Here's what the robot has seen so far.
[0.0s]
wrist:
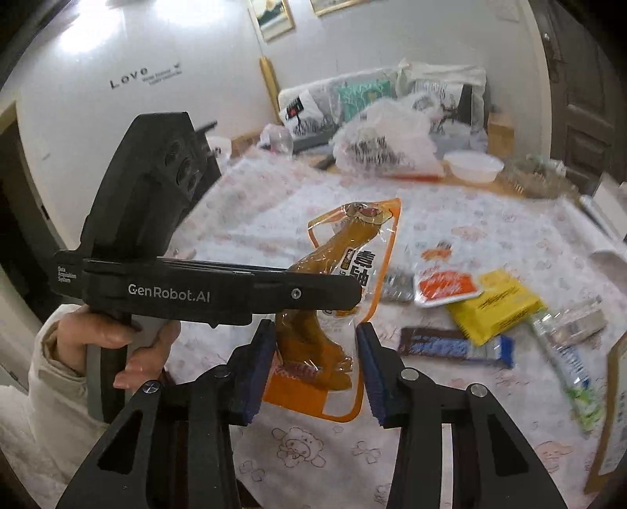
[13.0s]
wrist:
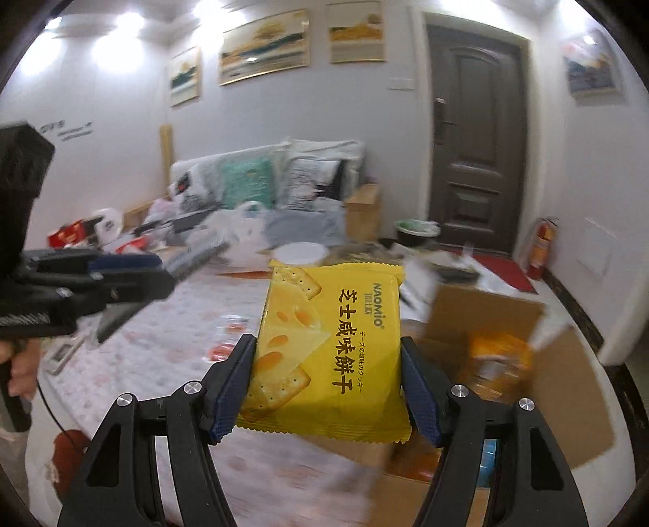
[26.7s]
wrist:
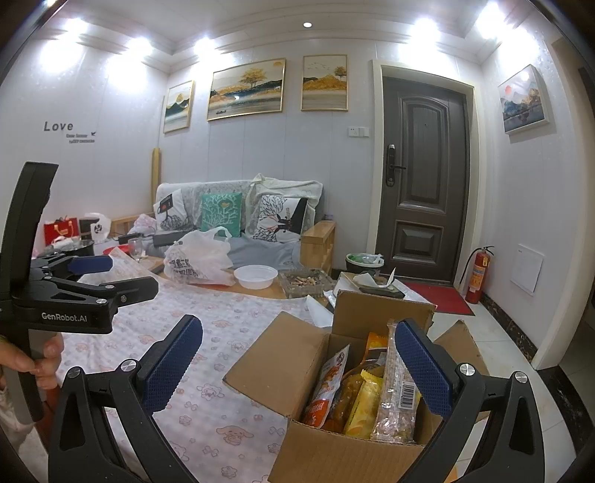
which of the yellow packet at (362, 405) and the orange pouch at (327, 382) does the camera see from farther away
The orange pouch
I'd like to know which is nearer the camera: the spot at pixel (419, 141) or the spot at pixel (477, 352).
The spot at pixel (477, 352)
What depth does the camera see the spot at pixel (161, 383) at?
Approximately 6.5 cm
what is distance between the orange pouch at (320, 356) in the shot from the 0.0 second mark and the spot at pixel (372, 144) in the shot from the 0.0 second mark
Approximately 42.1 cm
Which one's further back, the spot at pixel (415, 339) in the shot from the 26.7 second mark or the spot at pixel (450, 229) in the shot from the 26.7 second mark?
The spot at pixel (450, 229) in the shot from the 26.7 second mark
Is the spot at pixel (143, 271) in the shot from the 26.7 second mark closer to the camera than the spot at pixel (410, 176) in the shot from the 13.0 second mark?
Yes
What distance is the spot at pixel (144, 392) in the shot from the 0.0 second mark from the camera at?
Approximately 5.8 cm
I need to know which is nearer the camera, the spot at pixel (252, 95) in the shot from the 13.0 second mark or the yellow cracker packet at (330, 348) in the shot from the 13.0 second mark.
The yellow cracker packet at (330, 348) in the shot from the 13.0 second mark
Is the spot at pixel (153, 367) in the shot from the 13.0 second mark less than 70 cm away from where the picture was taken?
Yes
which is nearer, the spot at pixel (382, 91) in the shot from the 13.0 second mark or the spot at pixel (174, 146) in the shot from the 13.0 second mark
The spot at pixel (382, 91) in the shot from the 13.0 second mark
